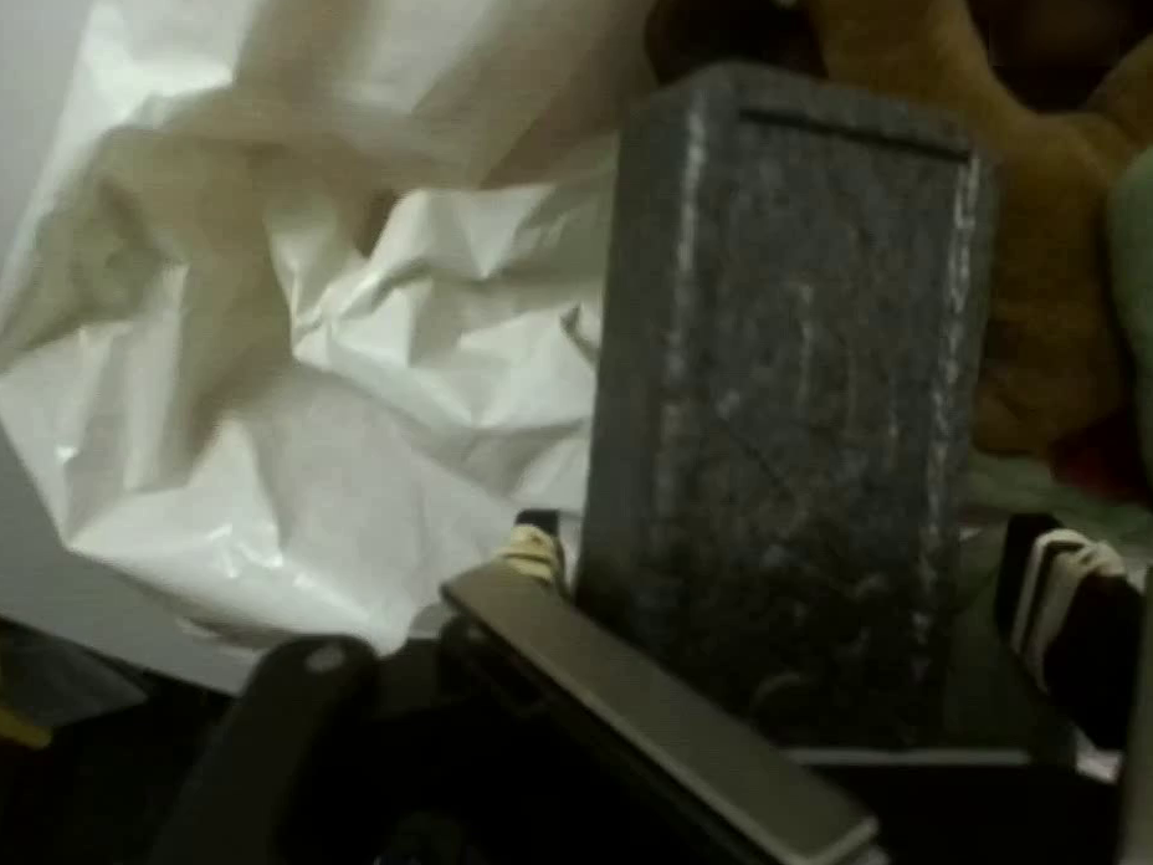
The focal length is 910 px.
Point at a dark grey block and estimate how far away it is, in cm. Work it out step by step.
Location: (783, 382)
Opposite edges: (596, 387), (969, 424)
Apparent size = sqrt((969 - 596)**2 + (424 - 387)**2) = 375 px
Real size ~ 5.4 cm
Distance from the camera = focal length * real size / apparent size = 910 * 5.4 / 375 = 13.1 cm
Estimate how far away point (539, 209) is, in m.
0.150
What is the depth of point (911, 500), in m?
0.130
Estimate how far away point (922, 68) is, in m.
0.144
